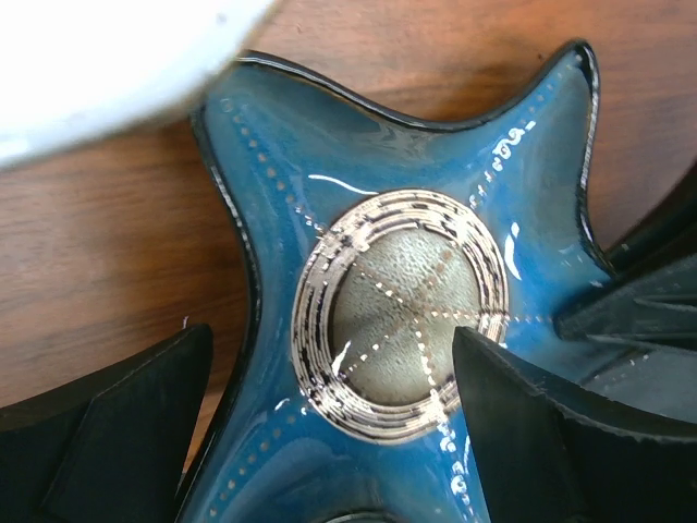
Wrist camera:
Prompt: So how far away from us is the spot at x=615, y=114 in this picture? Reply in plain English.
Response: Maybe 213 millimetres.

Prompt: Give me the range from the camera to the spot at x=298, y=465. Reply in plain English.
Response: Somewhere near 159 millimetres.

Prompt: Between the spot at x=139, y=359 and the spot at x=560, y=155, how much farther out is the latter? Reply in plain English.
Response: By about 70 millimetres.

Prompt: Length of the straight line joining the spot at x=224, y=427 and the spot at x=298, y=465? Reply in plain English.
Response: My estimate is 35 millimetres.

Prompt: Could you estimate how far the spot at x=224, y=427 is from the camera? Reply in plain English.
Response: It's 142 millimetres away.

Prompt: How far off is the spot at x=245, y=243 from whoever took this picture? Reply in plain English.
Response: Somewhere near 138 millimetres.

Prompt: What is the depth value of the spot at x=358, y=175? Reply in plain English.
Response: About 155 millimetres.

